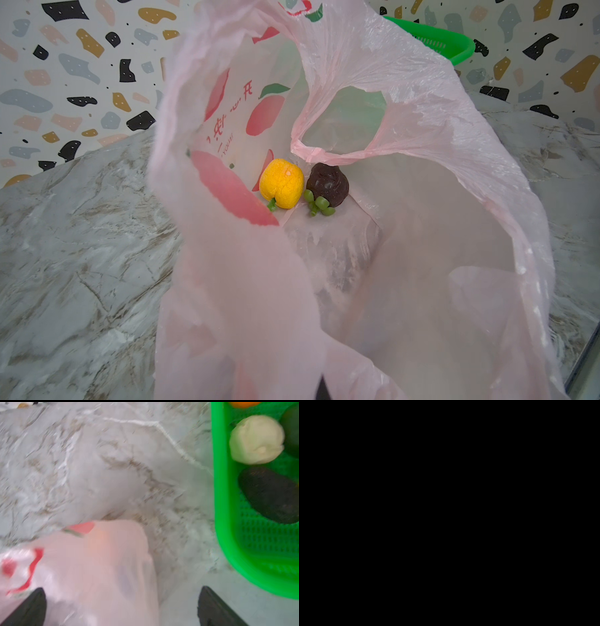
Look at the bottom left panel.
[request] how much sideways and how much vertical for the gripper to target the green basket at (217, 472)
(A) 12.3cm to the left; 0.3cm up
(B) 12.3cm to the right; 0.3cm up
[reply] (B)
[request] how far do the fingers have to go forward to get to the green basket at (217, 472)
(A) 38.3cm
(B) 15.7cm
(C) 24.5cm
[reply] (B)
